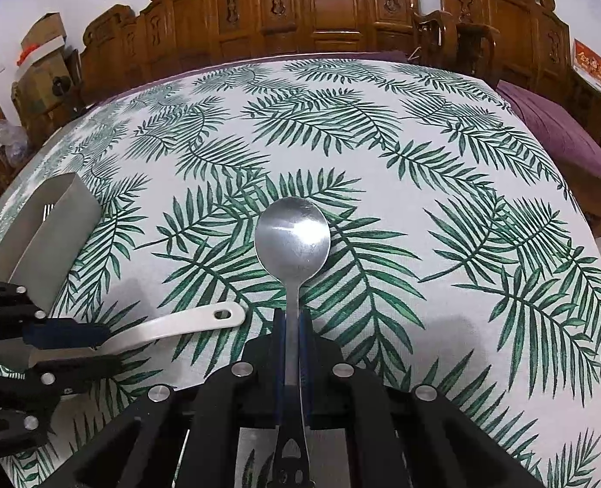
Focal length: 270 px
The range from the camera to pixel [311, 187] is 0.21 m.
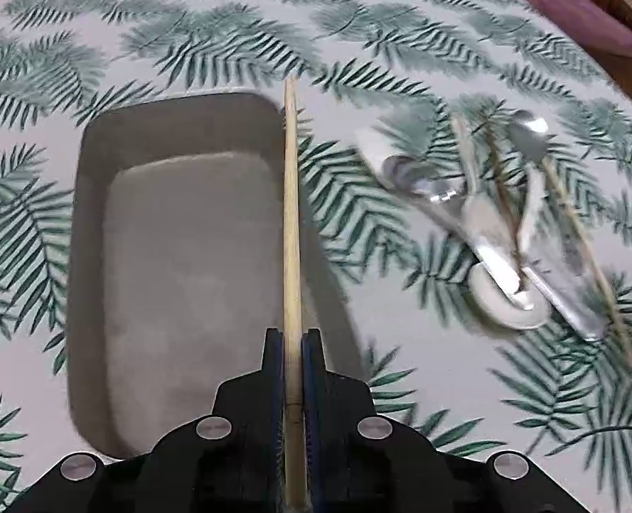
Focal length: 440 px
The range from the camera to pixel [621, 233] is 0.31 m.
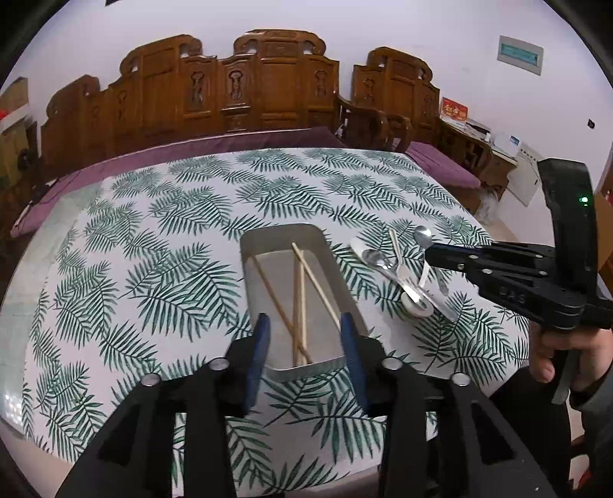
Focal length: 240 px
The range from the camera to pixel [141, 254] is 0.35 m.
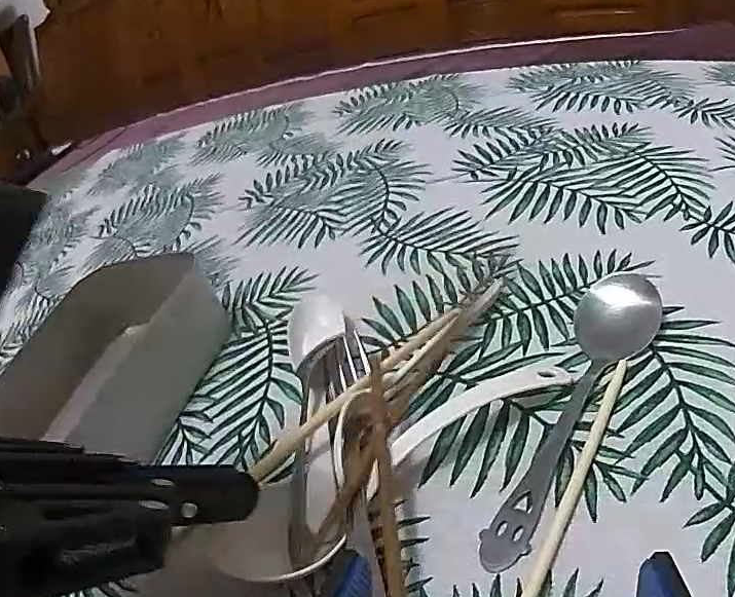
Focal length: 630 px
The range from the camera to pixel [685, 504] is 0.21 m.
